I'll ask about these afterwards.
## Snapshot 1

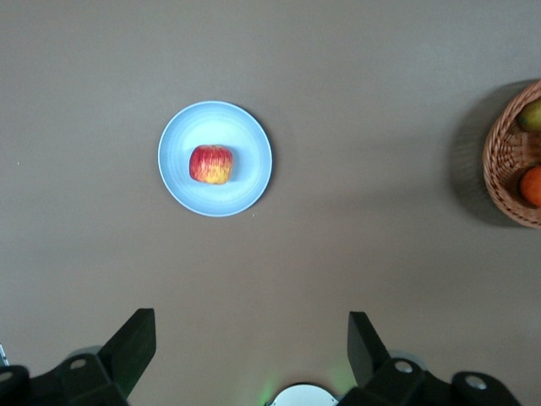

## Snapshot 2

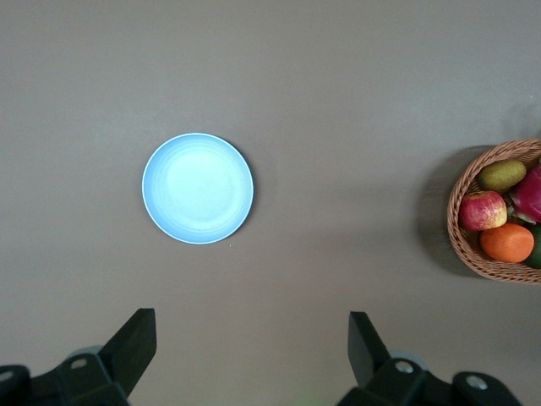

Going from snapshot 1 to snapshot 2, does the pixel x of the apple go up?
yes

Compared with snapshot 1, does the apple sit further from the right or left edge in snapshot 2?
left

